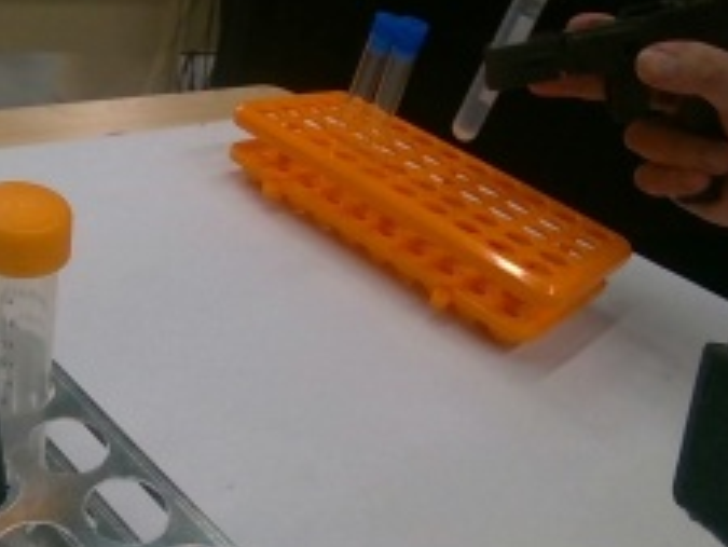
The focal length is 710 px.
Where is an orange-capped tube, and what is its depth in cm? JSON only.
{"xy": [21, 218], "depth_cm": 14.1}
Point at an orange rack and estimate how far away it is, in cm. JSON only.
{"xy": [506, 257], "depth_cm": 37.4}
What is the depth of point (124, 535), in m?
0.154
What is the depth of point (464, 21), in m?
1.187
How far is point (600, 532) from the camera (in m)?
0.294
